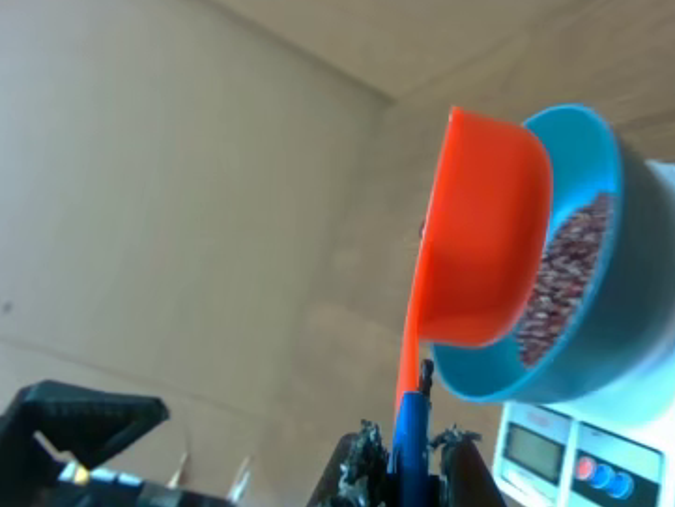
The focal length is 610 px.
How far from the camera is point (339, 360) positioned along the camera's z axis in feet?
2.746

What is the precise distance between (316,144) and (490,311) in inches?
38.18

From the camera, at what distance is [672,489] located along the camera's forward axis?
0.266 metres

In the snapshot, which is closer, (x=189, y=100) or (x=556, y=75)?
(x=556, y=75)

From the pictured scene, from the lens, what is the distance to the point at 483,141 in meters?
0.145

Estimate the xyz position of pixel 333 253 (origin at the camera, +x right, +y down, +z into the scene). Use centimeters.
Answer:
(-0.3, 0.0, 106.4)

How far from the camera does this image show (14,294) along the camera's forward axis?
0.971 metres

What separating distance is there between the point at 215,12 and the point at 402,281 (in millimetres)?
576

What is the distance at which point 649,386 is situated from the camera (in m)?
0.294

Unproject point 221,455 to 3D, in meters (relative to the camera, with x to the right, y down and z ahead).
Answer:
(-0.191, 0.343, 1.073)

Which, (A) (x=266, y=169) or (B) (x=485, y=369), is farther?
(A) (x=266, y=169)

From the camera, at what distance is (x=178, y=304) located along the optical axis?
104.2cm

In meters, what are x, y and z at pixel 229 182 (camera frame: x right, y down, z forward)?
(-0.176, -0.119, 1.049)

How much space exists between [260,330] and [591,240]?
0.810 metres

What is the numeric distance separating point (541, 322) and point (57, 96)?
856 mm

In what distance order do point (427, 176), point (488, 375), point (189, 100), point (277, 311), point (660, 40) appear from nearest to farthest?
point (488, 375), point (660, 40), point (427, 176), point (189, 100), point (277, 311)

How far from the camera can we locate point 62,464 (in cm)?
41.2

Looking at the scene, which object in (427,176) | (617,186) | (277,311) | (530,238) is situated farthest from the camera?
(277,311)

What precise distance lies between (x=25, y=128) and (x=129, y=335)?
345 mm

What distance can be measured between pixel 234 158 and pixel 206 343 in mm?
313

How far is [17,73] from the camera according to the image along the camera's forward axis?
94.6 centimetres

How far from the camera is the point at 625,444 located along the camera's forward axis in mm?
299

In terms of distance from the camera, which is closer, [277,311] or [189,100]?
[189,100]
